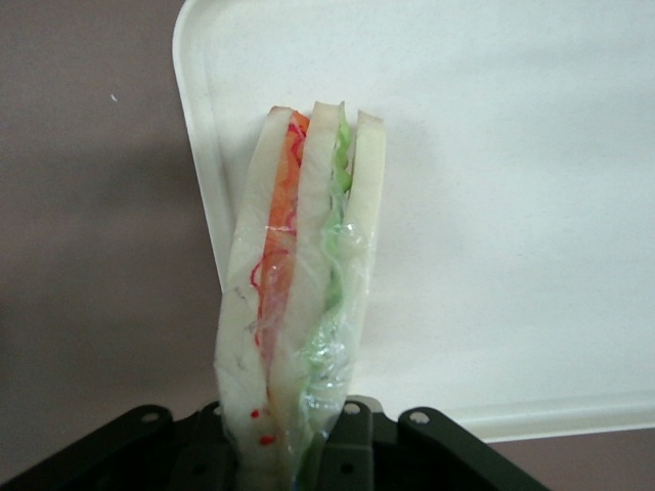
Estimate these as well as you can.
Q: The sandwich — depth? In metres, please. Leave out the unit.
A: 0.116
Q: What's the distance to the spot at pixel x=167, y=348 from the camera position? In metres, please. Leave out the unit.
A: 0.238
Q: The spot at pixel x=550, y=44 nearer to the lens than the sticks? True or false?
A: Sticks not found
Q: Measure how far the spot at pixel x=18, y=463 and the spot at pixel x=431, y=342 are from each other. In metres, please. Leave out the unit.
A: 0.287
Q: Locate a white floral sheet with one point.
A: Not visible
